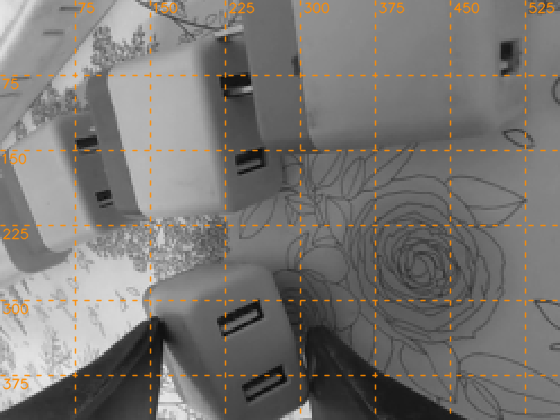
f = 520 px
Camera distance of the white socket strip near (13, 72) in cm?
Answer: 17.1 cm, roughly.
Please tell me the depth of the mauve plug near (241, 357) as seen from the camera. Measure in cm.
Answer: Somewhere near 13.1 cm.
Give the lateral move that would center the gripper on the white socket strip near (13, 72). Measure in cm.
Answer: It comes to 7.3 cm to the left.
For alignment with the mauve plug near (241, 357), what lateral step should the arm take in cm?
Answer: 0.2 cm to the right.
